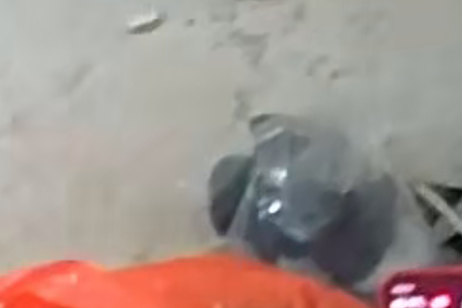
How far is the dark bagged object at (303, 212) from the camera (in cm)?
76.4
